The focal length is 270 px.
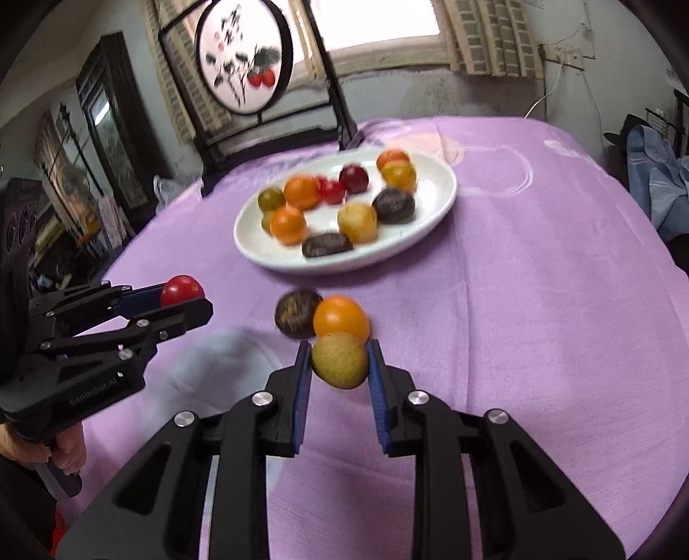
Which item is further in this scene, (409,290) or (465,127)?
(465,127)

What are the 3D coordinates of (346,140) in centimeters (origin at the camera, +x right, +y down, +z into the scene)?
(0.9, -24.9, 42.2)

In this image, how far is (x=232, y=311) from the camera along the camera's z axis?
0.237 meters

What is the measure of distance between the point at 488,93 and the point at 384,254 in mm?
999

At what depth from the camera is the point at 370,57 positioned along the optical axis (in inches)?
29.16

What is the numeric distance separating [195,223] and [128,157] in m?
1.367

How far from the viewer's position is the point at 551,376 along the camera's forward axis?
11.6 cm

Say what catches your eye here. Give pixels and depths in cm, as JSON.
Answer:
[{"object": "yellow-green fruit", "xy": [339, 360], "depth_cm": 10.5}]

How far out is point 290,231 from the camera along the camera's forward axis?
259 mm

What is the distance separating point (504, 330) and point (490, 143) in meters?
0.322

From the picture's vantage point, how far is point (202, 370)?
0.198 m

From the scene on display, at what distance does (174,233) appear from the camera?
0.415 m

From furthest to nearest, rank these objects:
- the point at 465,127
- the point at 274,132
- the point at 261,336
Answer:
the point at 274,132 → the point at 465,127 → the point at 261,336

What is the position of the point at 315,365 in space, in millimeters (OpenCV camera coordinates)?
(-11, 36, 110)

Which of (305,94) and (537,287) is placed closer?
(537,287)

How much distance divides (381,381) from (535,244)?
0.636ft

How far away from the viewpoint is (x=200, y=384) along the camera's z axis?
189mm

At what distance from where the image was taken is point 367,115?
3.056ft
